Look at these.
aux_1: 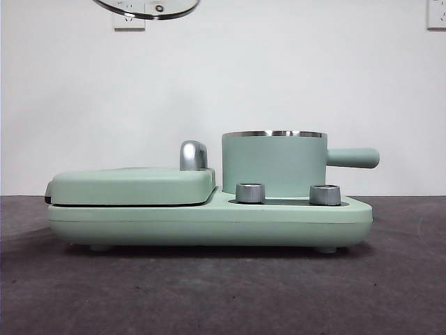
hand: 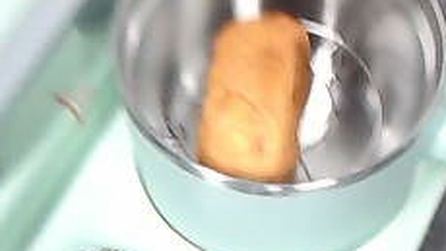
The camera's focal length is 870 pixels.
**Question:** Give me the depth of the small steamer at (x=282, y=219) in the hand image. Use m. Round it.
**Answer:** About 0.40 meters.

